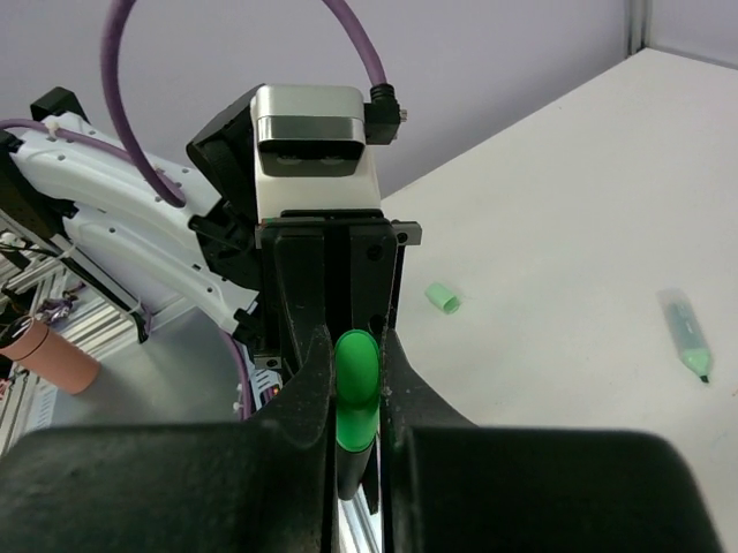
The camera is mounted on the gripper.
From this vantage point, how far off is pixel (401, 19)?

Roughly 66.9 centimetres.

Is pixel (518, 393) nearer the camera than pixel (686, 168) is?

Yes.

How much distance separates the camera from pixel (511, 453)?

Roughly 3.4 centimetres.

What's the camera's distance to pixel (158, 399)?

Roughly 64.7 centimetres.

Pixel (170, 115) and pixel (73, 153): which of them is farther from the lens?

Pixel (170, 115).

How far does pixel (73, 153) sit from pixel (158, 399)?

Roughly 39.9 centimetres.

